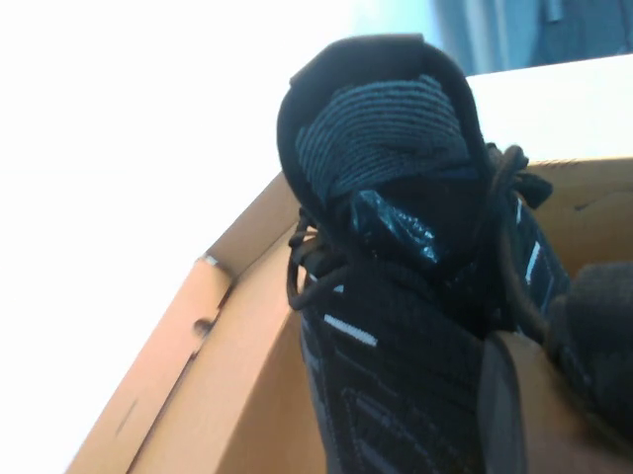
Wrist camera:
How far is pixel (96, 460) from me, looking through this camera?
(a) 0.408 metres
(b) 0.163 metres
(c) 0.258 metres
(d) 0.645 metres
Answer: (a)
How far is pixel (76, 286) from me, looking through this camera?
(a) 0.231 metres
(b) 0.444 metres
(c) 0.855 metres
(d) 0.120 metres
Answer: (b)
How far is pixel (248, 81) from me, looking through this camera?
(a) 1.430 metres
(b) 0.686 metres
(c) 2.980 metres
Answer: (b)
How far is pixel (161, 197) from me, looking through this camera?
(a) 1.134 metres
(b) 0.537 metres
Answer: (b)
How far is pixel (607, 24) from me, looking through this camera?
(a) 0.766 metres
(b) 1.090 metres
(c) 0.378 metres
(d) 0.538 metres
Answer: (b)
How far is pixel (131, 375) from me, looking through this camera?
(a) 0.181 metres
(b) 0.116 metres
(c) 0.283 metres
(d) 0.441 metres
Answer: (d)
